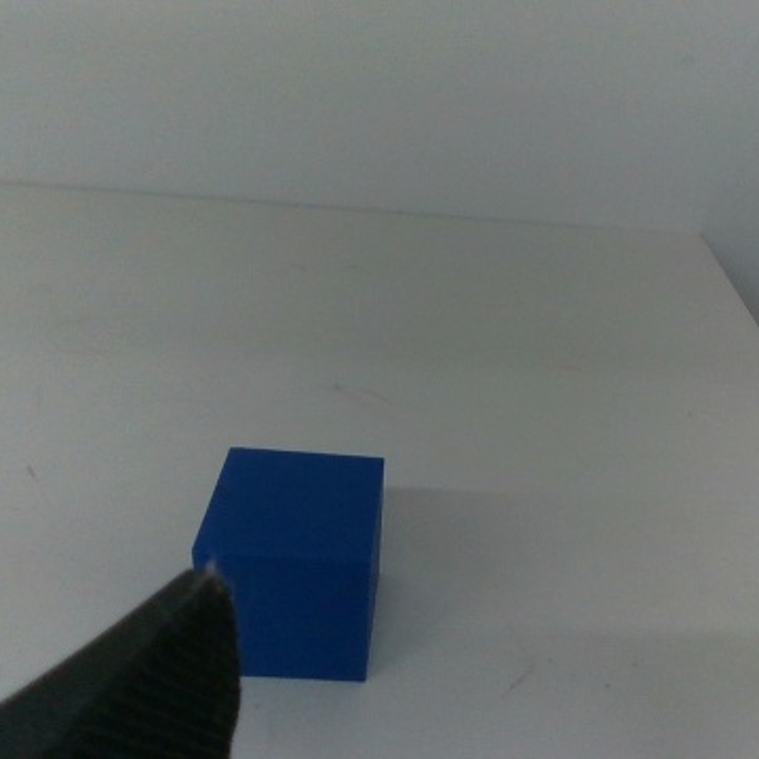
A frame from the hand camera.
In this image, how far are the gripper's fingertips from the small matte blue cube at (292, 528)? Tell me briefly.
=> approx 17.0 centimeters
